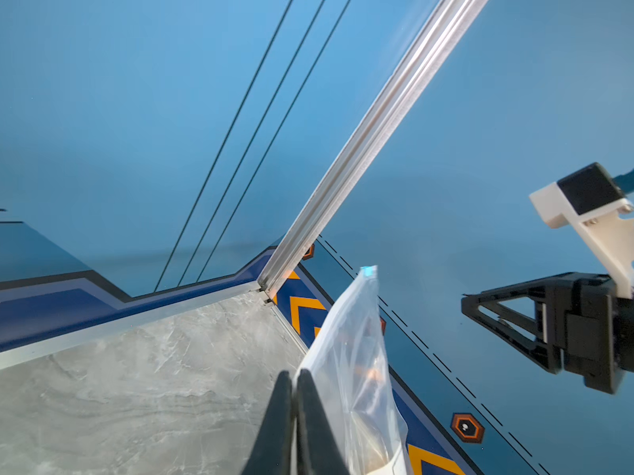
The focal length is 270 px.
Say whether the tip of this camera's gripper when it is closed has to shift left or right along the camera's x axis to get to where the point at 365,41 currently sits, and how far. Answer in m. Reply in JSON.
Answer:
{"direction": "right", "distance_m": 0.069}

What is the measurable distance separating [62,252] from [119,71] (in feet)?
0.56

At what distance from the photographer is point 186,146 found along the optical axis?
0.26 metres

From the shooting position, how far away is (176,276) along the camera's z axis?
0.39 metres

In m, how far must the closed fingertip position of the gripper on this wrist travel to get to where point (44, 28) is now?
0.23

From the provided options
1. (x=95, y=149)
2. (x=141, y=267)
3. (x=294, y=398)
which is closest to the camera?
(x=294, y=398)

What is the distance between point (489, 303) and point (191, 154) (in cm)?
32.7

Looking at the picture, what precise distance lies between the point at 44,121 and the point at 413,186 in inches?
18.48

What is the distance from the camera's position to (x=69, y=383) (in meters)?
0.26

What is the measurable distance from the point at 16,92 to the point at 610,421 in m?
0.68

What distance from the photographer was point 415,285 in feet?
1.58

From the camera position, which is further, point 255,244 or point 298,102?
point 255,244

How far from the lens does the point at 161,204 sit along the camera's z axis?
28.3cm

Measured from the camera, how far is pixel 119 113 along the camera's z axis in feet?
0.65

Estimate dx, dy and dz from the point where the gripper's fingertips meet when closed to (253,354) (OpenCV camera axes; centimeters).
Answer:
(-9.6, 12.8, 33.0)

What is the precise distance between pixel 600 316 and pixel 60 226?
1.396 feet

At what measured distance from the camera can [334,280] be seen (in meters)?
0.56

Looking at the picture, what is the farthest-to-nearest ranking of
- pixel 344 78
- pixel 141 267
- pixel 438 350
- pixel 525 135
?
pixel 438 350 → pixel 525 135 → pixel 344 78 → pixel 141 267

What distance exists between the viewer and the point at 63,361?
0.866ft

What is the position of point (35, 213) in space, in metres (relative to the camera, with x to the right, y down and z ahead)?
(-0.230, -0.018, 0.199)

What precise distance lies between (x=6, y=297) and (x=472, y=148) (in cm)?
59.5

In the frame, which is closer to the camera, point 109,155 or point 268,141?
point 109,155

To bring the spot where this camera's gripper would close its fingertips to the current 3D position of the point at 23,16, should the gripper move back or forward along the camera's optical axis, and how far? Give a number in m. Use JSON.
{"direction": "forward", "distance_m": 0.037}

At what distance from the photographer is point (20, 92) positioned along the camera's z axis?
0.15 m

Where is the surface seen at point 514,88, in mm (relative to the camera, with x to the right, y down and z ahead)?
(282, -202, 405)

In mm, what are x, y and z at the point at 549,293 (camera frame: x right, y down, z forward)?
(177, 40, 220)
